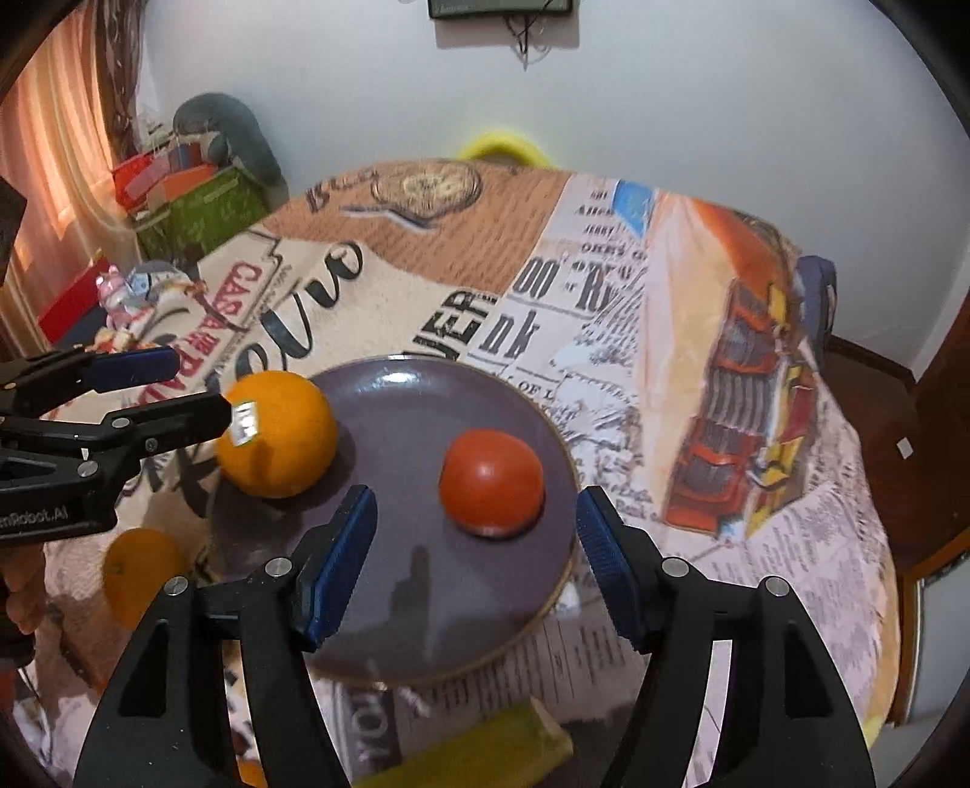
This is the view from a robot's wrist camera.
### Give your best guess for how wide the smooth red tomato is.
about 1.8 inches

